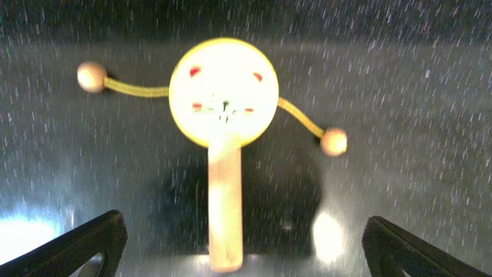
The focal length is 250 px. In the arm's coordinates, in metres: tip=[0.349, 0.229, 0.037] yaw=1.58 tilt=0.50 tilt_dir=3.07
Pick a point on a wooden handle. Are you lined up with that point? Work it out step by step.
Wooden handle: at (224, 208)
Where the gripper would land: (244, 208)
Offset right in the picture ≈ -0.008 m
Offset up in the picture ≈ 0.001 m
Picture right, in the arm's axes = (cos(yaw), sin(yaw)) = (cos(1.58), sin(1.58)) = (-0.009, 1.000)
Picture up, in the arm's axes = (-sin(yaw), cos(yaw)) = (-1.000, -0.009)
Move = offset right × picture right + offset up × picture up = -0.008 × (-0.009, 1.000) + 0.001 × (-1.000, -0.009) = (-0.001, -0.008) m
New position = tip + move = (0.349, 0.229) + (-0.001, -0.008) = (0.348, 0.221) m
Distance to move = √((-0.001)² + (-0.008)²) = 0.008 m
Lined up (within 0.02 m)? 0.008 < 0.02, so yes
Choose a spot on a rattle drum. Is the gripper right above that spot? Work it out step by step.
Rattle drum: at (224, 95)
Where the gripper would land: (244, 208)
Offset right in the picture ≈ -0.011 m
Offset up in the picture ≈ 0.051 m
Picture right, in the arm's axes = (cos(yaw), sin(yaw)) = (cos(1.58), sin(1.58)) = (-0.009, 1.000)
Picture up, in the arm's axes = (-sin(yaw), cos(yaw)) = (-1.000, -0.009)
Move = offset right × picture right + offset up × picture up = -0.011 × (-0.009, 1.000) + 0.051 × (-1.000, -0.009) = (-0.051, -0.011) m
New position = tip + move = (0.349, 0.229) + (-0.051, -0.011) = (0.298, 0.218) m
Distance to move = √((-0.051)² + (-0.011)²) = 0.052 m
Lined up (within 0.02 m)? 0.052 ≥ 0.02, so no
